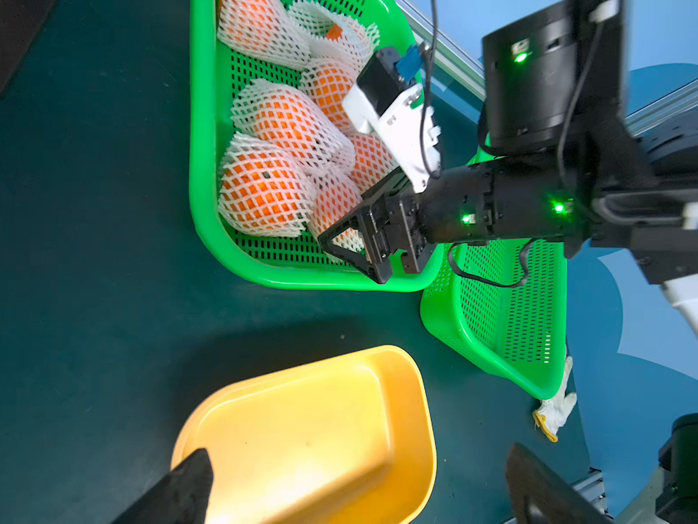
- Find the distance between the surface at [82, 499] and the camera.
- 213 mm
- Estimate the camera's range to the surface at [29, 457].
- 205 mm
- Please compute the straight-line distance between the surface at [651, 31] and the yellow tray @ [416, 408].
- 702 mm
